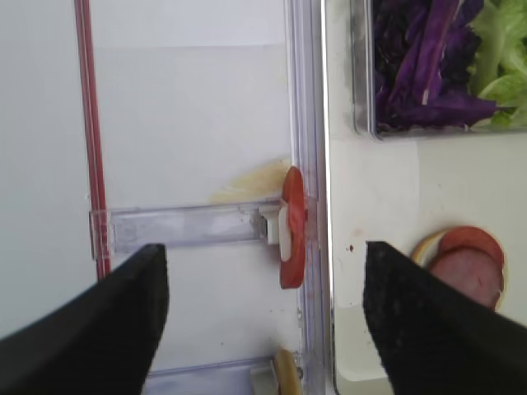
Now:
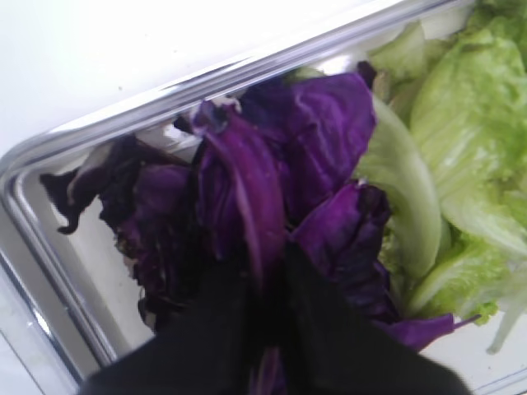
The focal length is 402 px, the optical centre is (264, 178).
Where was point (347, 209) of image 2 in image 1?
[461, 38]
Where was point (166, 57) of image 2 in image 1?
out of view
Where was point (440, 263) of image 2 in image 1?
[493, 80]
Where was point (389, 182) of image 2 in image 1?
[482, 31]
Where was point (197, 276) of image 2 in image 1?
[393, 45]
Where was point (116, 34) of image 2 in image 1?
out of view
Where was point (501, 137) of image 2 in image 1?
out of view
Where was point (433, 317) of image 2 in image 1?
[486, 101]
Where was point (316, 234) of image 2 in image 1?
[448, 42]
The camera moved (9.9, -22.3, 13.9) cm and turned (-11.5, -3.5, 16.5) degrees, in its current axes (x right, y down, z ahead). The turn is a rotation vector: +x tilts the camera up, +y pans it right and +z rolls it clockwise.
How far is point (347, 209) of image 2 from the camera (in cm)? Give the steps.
Match in image 1: (461, 38)
Lens distortion: small
Corrected for the turn = (461, 38) rotated by (11.5, 3.5, -16.5) degrees = (449, -131)
Disparity in y = -131 - 209 = -340 px
Pixels from centre = -131 - 178 = -309 px
Depth = (focal length · move down - pixels from centre · move ahead) / disparity = (402 · (-22.3) - (-309) · 13.9) / (-340) = (-8964.6 - (-4295.1)) / (-340) = -4669.5 / (-340) = 13.7 cm
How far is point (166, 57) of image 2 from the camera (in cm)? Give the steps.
Match in image 1: out of view, so can't triangulate
Estimated depth ≈ 14.5 cm
